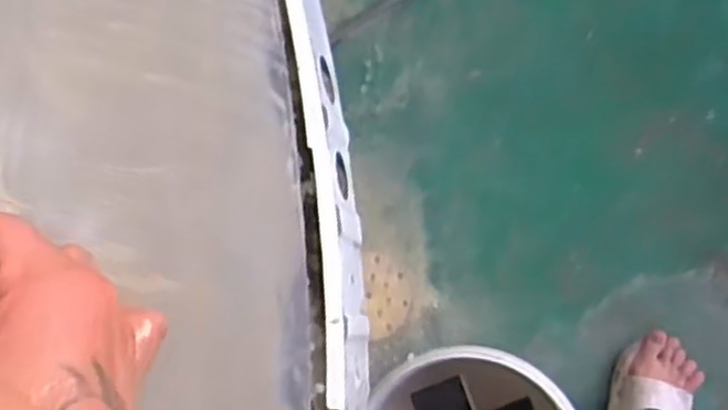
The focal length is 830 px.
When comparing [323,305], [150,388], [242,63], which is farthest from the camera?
[323,305]

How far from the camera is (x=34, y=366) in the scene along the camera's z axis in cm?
23.5

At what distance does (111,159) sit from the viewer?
0.35 m

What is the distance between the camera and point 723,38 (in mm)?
1244

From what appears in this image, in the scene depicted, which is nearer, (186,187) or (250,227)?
(186,187)

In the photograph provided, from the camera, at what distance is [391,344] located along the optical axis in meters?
1.29

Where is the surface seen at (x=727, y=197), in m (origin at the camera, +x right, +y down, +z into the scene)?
(0.555, -0.012, 1.216)

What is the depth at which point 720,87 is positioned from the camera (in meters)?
1.24

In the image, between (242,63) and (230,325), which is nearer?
(230,325)

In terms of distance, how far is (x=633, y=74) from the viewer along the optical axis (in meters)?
1.26

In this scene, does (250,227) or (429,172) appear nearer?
(250,227)

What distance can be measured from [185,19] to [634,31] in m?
1.02

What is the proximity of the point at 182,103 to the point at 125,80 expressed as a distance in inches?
1.20

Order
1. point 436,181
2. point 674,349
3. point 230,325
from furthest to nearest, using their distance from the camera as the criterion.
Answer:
point 436,181
point 674,349
point 230,325

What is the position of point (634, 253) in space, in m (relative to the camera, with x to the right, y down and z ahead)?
(0.416, 0.075, 1.231)

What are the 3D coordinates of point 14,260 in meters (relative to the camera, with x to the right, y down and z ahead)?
(-0.102, 0.017, 0.254)

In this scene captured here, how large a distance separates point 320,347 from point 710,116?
2.555 ft

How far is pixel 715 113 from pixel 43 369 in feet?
3.93

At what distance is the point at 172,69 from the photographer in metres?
0.38

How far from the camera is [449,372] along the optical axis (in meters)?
1.02

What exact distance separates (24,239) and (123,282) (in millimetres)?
85

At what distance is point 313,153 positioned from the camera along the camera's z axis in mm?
819

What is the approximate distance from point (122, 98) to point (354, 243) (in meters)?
0.52
